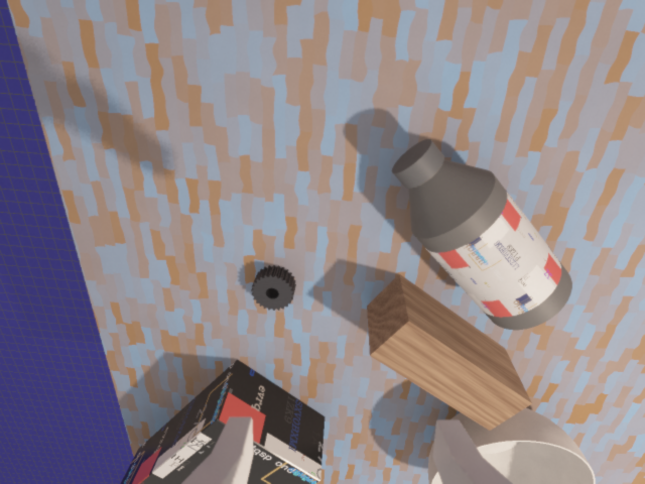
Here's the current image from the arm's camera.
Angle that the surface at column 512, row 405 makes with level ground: 0 deg
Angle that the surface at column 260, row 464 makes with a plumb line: 90 deg
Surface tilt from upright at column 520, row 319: 69 deg
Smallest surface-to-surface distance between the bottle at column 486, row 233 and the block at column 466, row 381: 2.6 cm
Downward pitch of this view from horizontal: 62 deg
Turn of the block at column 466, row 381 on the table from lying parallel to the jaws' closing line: 36 deg
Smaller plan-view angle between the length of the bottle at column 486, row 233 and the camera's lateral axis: 47 deg
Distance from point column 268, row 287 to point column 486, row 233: 16.8 cm
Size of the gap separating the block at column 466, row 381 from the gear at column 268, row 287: 6.3 cm
